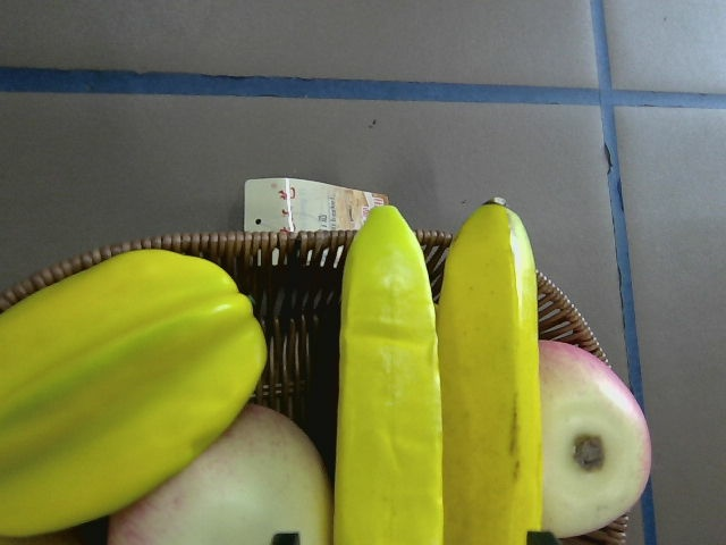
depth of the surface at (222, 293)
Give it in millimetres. 169 millimetres
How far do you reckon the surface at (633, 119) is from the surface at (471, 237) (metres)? 0.208 metres
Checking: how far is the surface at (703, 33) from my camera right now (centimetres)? 36.0 centimetres
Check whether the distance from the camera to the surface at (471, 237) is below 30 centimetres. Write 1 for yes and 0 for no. 1
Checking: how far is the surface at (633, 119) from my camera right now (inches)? 13.1 inches
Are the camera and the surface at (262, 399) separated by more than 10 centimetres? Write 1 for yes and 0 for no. 1
